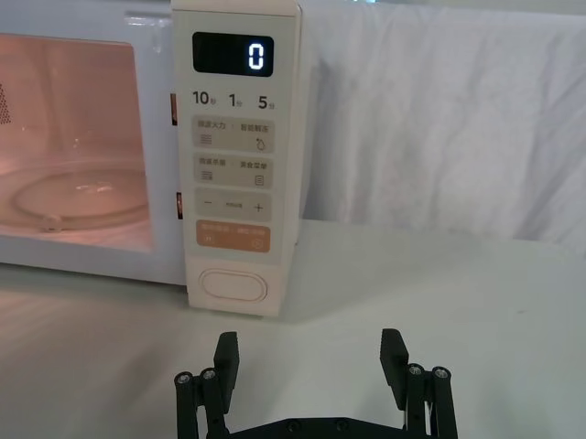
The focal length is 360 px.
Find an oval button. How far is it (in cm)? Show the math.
Location: (235, 286)
Edges: (199, 281), (267, 289)
Size in pixels = √((267 - 199)² + (289 - 281)²) = 68 px
Real size ≈ 5.8 cm
Depth = focal length · real size / size in pixels = 360 · 5.8 / 68 = 30.7 cm
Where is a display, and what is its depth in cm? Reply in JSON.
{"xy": [233, 54], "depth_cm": 22.8}
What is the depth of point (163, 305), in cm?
33.4
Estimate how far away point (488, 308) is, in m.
0.368
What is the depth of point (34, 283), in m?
0.346
